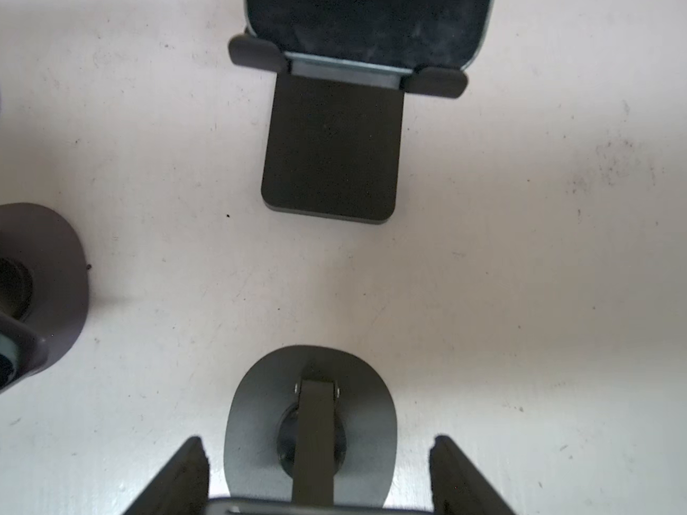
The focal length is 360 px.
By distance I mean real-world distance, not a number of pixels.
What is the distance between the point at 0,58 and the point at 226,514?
24.9cm

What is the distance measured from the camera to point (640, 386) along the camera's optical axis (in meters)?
0.196

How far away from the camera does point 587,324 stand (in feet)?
0.647

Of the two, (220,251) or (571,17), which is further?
(571,17)

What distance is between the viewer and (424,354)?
18.6 cm

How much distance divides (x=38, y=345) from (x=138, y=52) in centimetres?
15.3

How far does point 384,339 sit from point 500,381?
6.2cm

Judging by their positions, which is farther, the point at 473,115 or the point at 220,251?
the point at 473,115

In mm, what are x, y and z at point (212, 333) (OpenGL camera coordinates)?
(-66, -36, -175)

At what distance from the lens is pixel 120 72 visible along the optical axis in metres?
0.188

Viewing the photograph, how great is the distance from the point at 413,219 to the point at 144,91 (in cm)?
16.2

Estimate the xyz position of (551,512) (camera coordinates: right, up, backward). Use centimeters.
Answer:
(10.0, -11.6, -18.2)

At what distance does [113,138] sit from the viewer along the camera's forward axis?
183 millimetres

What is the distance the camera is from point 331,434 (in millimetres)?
146

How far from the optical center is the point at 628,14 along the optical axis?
0.227m

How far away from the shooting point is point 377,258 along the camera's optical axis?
190 millimetres

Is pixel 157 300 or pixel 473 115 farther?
pixel 473 115

